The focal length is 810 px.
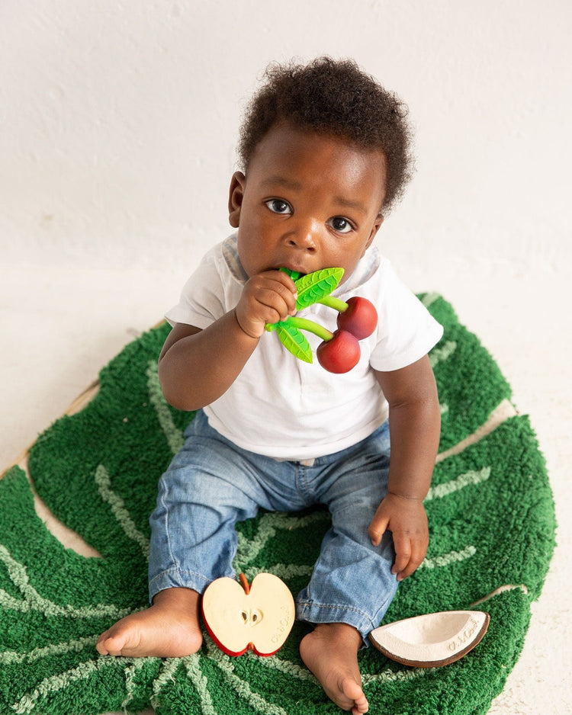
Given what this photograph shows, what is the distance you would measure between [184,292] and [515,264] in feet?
3.10

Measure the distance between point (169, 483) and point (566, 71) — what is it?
41.9 inches

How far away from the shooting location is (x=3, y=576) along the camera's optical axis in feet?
3.55

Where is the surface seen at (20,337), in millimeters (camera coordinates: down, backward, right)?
(-39, -1572, -513)

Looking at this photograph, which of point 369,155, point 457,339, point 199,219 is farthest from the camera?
point 199,219

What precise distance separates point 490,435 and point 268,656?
50 centimetres

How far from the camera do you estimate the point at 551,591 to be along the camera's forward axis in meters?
1.15

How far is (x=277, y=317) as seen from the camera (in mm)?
849

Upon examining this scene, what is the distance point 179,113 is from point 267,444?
75cm

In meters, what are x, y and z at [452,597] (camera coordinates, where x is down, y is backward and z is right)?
(0.32, -1.09, 0.22)

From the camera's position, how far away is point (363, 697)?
36.2 inches

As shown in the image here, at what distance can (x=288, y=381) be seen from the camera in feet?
3.40

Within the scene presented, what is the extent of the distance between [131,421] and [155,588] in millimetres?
364

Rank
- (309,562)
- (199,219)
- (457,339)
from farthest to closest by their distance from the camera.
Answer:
(199,219)
(457,339)
(309,562)

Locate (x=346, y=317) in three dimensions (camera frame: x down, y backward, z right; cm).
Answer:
(-4, -90, 7)

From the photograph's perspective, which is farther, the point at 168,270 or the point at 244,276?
the point at 168,270

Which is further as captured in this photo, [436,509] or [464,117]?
[464,117]

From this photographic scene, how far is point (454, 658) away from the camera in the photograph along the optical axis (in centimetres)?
98

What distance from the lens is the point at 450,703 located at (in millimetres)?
929

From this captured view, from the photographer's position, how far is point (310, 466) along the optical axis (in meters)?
1.13

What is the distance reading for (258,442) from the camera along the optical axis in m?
1.10

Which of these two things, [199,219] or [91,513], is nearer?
[91,513]

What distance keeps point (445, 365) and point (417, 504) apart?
374 mm
